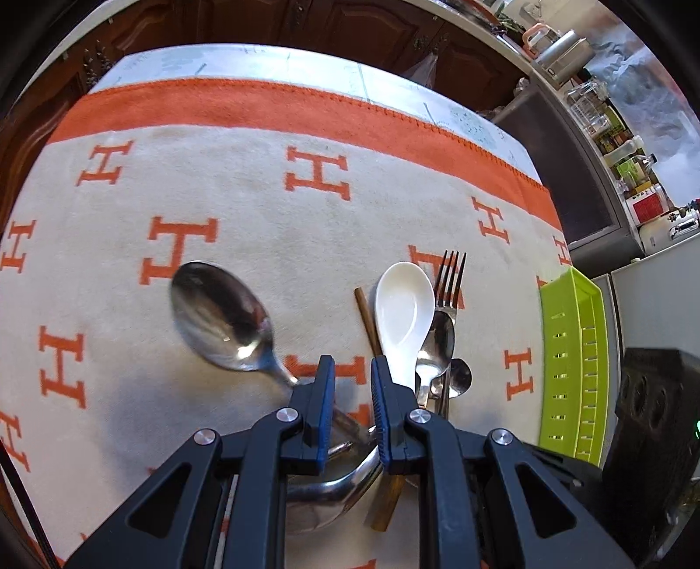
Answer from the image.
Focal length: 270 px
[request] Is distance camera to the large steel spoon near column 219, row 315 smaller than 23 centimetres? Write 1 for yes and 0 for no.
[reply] 1
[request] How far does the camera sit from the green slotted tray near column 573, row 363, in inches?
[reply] 7.1
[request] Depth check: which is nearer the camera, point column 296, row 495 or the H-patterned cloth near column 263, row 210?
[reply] point column 296, row 495
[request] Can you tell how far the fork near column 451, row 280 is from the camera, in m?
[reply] 0.193
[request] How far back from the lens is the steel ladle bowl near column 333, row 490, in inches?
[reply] 4.3
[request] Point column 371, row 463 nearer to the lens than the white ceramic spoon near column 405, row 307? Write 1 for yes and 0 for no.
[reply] 1
